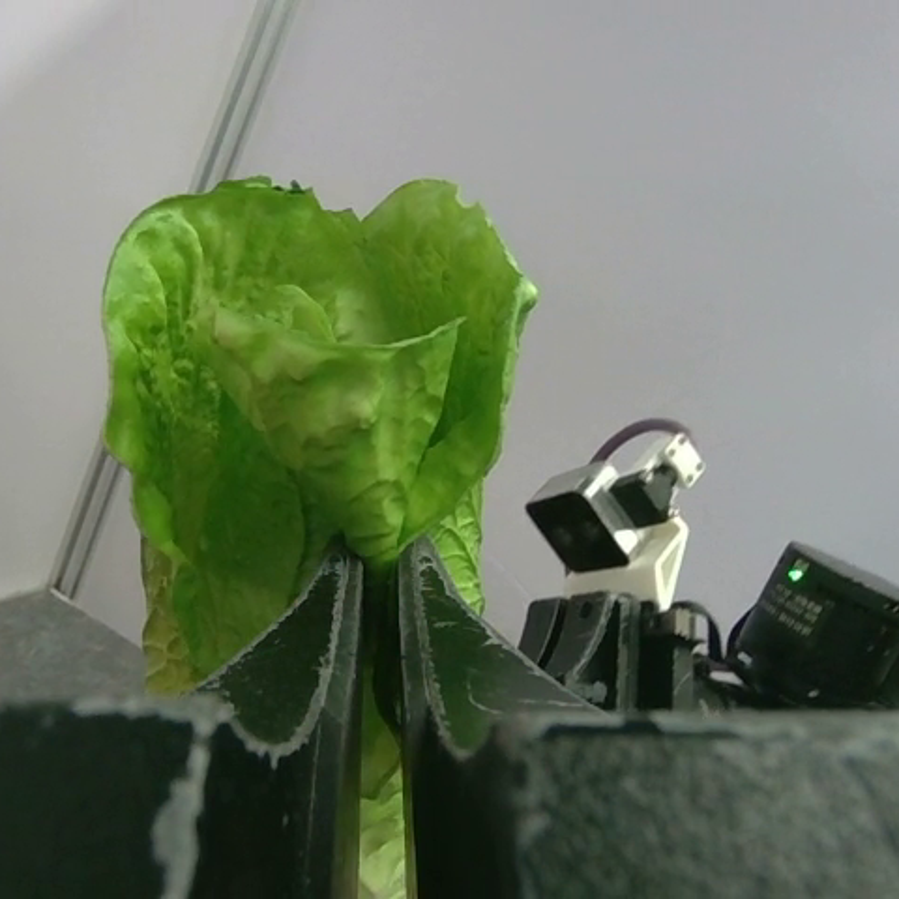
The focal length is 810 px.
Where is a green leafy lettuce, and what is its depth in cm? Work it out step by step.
Position in the image: (332, 313)
Opposite edges: (107, 437), (500, 430)
Span in the image = sqrt((500 - 107)^2 + (437 - 430)^2) = 393 px
Physical span ≈ 6.4 cm
Distance from the camera = focal length * physical span / span in the image = 810 * 6.4 / 393 = 13.2 cm
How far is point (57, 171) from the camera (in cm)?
72.9
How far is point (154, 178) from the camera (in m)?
0.838
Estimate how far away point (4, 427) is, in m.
0.806
